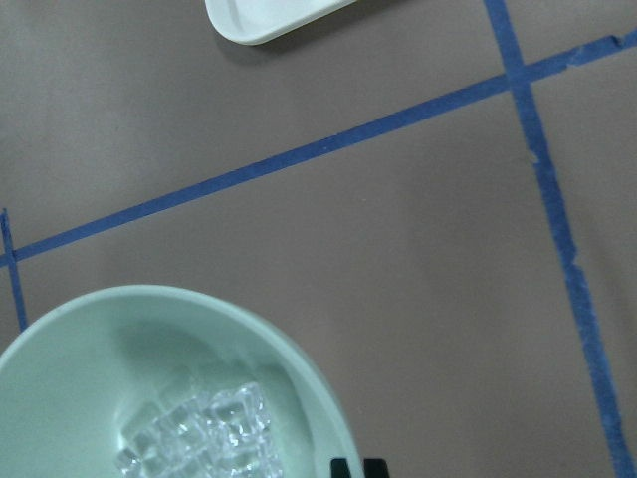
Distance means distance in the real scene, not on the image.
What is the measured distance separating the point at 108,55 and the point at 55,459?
28.3 centimetres

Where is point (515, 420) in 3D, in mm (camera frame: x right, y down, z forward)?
(106, 100, 250)

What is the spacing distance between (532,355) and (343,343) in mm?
106

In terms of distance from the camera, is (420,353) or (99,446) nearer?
(99,446)

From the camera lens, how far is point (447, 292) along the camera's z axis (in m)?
0.263

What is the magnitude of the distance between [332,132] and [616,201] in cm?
15.9

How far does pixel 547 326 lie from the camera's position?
9.63 inches

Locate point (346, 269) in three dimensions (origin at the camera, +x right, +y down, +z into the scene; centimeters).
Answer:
(1.7, 2.0, 28.3)

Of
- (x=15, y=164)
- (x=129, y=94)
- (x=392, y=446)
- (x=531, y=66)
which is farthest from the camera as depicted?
(x=15, y=164)

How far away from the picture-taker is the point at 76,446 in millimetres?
190

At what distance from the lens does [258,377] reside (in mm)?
193

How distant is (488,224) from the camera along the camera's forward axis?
0.836ft

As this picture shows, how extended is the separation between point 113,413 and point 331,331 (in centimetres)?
13.3

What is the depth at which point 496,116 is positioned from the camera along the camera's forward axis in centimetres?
25.3

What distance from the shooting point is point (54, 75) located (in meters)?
0.365

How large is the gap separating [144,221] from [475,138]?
0.232 metres

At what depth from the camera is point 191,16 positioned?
0.321 meters

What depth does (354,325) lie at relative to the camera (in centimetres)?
28.2

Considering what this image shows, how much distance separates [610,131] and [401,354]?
16.3cm

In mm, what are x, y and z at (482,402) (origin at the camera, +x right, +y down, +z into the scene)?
(90, 92, 256)

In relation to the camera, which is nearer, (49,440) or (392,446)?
(49,440)

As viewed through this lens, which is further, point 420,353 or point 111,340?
point 420,353

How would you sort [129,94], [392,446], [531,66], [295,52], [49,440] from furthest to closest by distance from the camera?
[129,94]
[295,52]
[392,446]
[531,66]
[49,440]
